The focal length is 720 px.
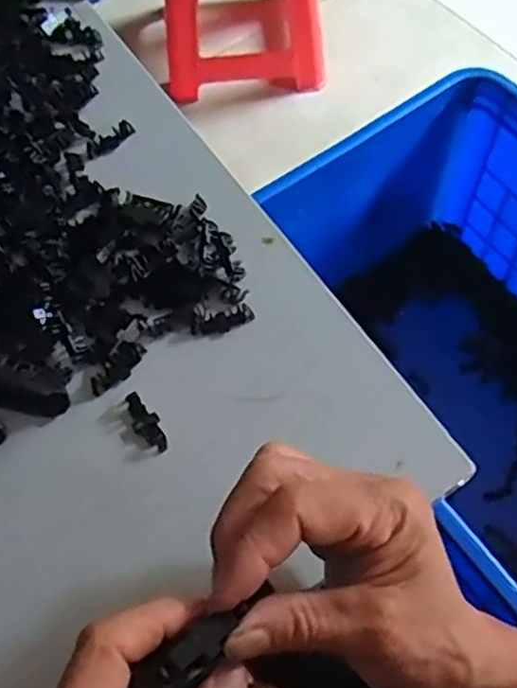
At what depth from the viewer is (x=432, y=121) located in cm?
86.2

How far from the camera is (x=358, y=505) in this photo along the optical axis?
0.856ft

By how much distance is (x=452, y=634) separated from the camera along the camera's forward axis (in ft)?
0.87

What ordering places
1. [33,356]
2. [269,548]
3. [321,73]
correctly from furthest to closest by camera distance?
[321,73], [33,356], [269,548]

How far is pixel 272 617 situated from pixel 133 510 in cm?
12.2

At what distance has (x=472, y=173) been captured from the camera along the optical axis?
95.8 centimetres

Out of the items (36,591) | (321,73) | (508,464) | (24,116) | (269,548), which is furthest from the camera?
(321,73)

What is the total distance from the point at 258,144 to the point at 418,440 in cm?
101.7

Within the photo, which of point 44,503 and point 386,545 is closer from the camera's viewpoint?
point 386,545

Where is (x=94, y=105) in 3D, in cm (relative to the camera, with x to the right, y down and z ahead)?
(-11.1, -16.1, 48.2)

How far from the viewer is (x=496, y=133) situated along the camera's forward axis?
2.847ft

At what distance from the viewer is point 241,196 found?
17.58 inches

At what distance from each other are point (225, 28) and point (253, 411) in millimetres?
1173

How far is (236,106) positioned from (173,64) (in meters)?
0.13

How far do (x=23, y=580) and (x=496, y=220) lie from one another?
80.2cm

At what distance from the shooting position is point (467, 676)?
0.865 feet

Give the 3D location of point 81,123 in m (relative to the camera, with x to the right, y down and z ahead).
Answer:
(-0.117, -0.147, 0.474)

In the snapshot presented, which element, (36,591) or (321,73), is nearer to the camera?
(36,591)

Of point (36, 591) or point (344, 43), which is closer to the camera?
point (36, 591)

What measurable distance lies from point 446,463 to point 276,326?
11.5cm

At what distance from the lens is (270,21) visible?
4.385 ft

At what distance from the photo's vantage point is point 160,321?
15.93 inches

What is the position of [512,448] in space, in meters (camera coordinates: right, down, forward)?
(0.330, 0.135, 0.937)
